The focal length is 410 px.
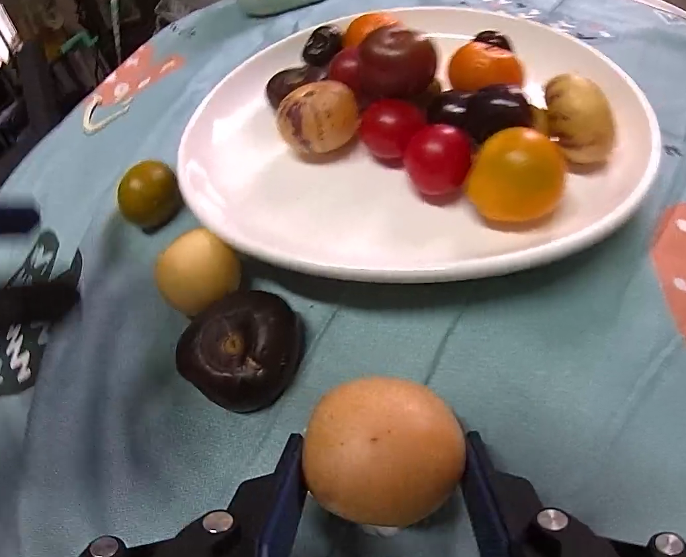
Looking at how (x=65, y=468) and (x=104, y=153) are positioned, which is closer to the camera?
(x=65, y=468)

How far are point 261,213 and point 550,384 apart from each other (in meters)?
0.148

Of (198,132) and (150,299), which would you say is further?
(198,132)

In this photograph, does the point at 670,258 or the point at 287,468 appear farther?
the point at 670,258

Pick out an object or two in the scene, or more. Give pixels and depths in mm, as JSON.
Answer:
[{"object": "teal cloth", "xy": [558, 339], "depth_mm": 134}, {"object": "dark brown fruit", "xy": [241, 349], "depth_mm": 140}, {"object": "white plate", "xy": [327, 227], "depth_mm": 182}, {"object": "green-yellow fruit", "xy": [149, 192], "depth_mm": 205}, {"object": "tan round fruit", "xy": [384, 448], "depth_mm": 91}, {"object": "pale yellow fruit", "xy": [198, 270], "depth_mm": 153}]

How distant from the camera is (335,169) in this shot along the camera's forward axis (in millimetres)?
204

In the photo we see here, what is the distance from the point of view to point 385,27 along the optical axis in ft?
0.576

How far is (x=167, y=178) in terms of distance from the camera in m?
0.211

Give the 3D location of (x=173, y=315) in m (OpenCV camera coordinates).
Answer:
(-0.080, 0.015, 0.180)

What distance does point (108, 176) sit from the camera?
0.894 feet

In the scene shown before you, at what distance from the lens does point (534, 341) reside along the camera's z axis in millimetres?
136

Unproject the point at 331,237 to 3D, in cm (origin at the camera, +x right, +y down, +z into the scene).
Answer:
(-0.5, -1.8, 17.8)

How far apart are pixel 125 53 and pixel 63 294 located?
168.4 centimetres

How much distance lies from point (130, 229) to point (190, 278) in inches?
4.22

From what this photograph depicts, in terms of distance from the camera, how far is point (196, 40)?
16.12 inches

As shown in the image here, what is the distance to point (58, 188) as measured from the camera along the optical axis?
0.954ft

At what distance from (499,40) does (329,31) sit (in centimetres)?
11.1

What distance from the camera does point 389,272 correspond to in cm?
12.8
